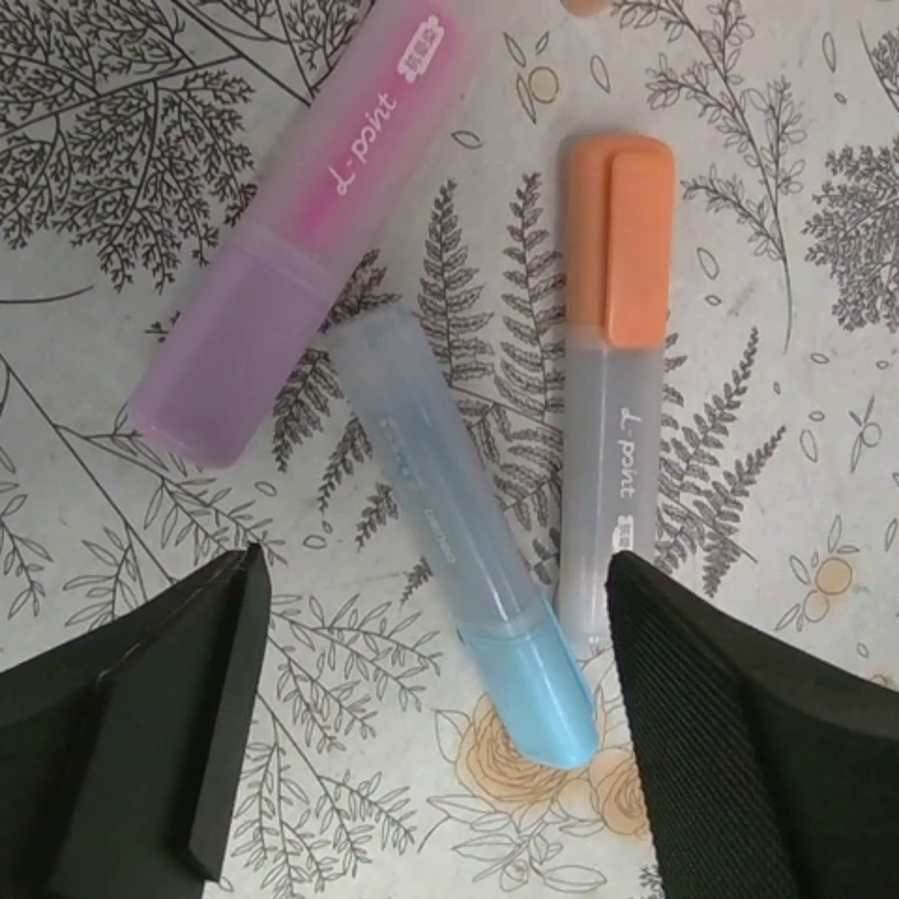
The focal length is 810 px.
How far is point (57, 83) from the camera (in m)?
0.15
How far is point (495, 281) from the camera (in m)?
0.18
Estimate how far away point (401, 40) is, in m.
0.15
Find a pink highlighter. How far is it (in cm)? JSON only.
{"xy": [349, 158], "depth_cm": 15.2}
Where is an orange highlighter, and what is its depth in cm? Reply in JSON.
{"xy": [618, 167], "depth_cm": 17.0}
